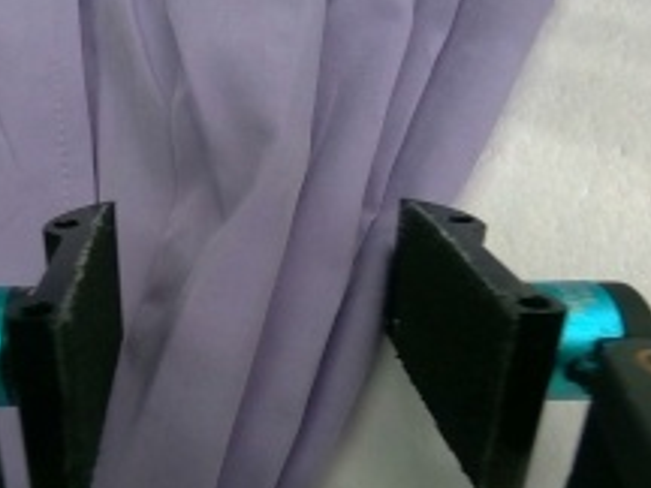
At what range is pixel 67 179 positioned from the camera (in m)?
0.109

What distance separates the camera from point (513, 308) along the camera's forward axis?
0.072 meters

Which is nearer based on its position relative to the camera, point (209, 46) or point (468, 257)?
point (468, 257)

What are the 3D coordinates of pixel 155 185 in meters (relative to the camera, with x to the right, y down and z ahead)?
(-0.028, -0.010, 0.105)

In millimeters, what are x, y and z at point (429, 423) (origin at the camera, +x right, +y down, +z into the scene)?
(16, 28, 104)

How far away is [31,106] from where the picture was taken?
0.383ft

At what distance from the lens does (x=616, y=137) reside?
12.7cm

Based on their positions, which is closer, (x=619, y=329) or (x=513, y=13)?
(x=619, y=329)

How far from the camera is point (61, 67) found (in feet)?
0.392

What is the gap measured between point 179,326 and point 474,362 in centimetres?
3.8

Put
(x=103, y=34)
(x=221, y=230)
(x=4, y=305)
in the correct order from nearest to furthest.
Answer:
(x=4, y=305) < (x=221, y=230) < (x=103, y=34)

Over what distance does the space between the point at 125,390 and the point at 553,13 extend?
111 mm

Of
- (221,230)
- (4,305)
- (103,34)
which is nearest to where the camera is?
(4,305)

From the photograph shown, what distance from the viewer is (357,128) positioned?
0.109 meters

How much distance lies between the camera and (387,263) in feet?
0.338

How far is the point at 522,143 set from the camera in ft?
0.420

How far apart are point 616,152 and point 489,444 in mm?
70

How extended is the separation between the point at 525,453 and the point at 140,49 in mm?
88

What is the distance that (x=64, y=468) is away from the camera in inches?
2.64

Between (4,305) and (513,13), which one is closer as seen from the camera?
(4,305)

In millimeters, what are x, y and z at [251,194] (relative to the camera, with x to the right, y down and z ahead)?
(-11, -7, 96)

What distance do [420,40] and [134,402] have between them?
8.5 cm
